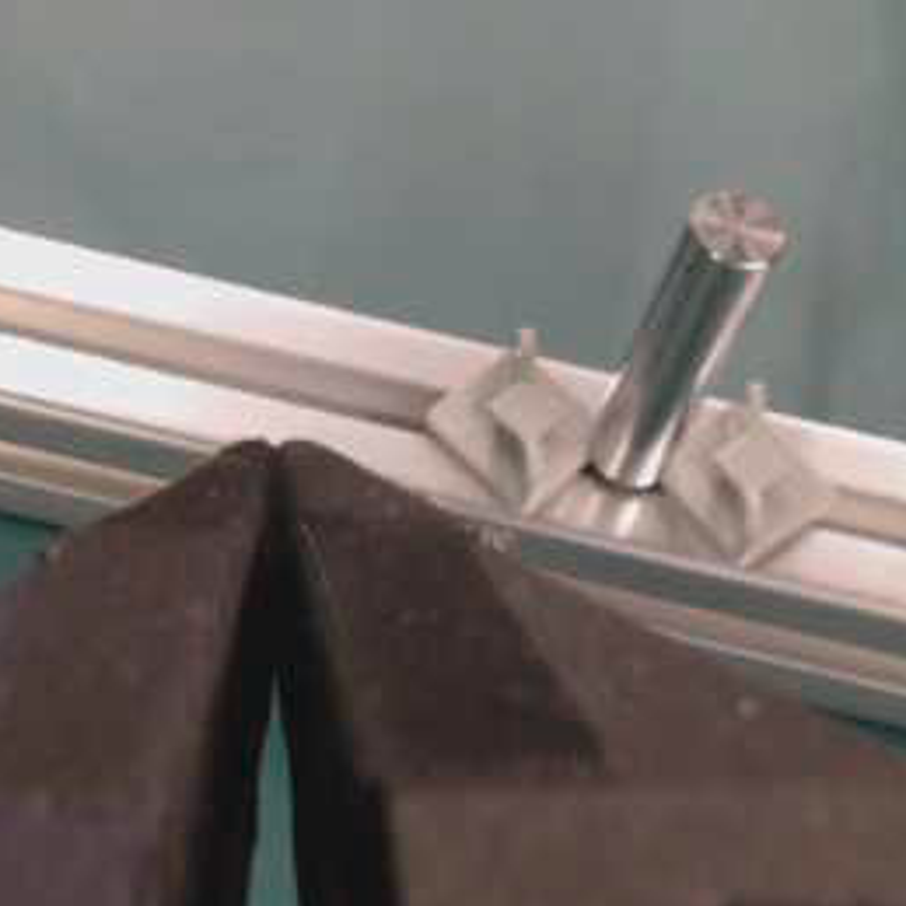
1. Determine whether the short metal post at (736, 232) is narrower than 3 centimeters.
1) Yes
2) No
1)
